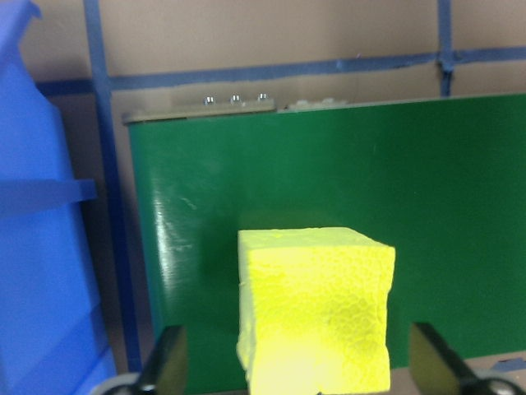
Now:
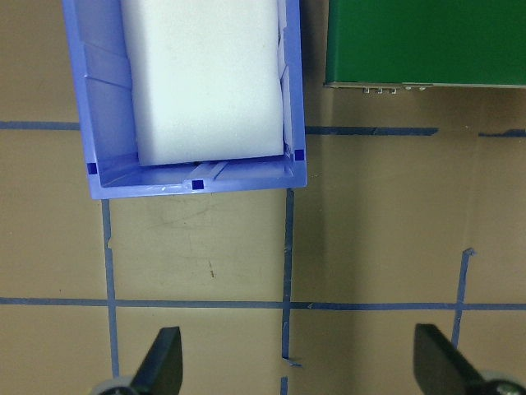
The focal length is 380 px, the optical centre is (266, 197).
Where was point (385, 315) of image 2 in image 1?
out of view
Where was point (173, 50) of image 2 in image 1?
out of view
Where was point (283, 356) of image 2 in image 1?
out of view
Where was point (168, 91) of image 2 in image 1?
out of view
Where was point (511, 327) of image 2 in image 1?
out of view
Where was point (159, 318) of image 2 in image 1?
out of view
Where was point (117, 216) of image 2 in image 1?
out of view
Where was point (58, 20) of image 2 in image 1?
out of view
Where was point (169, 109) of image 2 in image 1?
out of view
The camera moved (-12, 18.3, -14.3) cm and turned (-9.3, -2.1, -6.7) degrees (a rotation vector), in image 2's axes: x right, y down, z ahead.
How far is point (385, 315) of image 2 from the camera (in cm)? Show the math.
Match in image 1: out of view, so can't triangulate
Depth ≈ 52.9 cm
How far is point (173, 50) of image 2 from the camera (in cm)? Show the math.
Match in image 1: out of view, so can't triangulate
Depth ≈ 43.2 cm
